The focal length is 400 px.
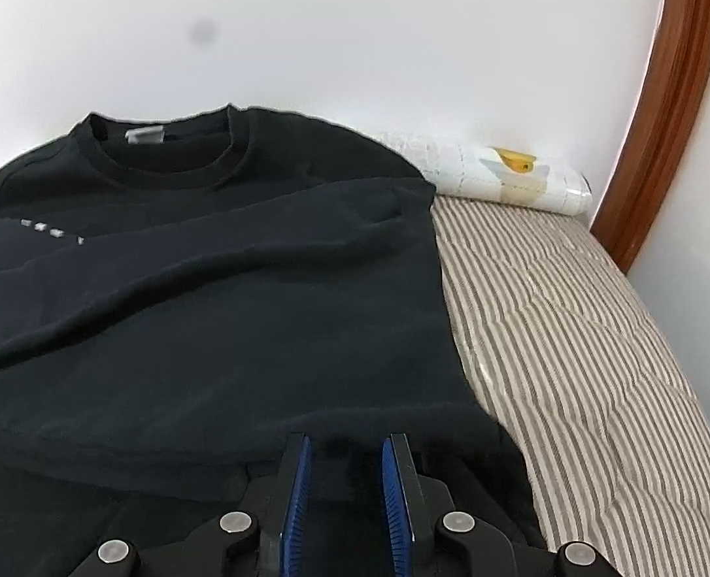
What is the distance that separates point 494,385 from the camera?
215 mm

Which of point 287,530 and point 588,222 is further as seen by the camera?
point 588,222

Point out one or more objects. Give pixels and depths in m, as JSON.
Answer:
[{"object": "white pillow", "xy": [507, 173], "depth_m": 0.364}, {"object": "striped quilted bed cover", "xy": [599, 369], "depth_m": 0.230}, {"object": "black long-sleeved shirt", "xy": [182, 316], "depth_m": 0.193}]

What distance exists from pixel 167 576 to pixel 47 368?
162 mm

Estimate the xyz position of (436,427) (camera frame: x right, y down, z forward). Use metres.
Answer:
(0.034, 0.056, 0.156)

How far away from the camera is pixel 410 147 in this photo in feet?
1.169

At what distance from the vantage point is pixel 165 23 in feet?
0.930

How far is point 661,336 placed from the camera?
0.269m

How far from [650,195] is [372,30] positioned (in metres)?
0.361

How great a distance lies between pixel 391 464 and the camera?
10.0 cm

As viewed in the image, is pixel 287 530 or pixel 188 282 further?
pixel 188 282

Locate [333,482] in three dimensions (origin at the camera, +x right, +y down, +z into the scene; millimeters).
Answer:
(-8, 75, 145)

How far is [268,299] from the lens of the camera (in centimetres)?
20.8

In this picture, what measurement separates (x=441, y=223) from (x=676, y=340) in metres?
0.313

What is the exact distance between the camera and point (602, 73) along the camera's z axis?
0.336 metres

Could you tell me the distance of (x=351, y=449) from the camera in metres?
0.151

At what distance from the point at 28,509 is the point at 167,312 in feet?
0.405

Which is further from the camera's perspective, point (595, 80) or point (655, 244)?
point (655, 244)
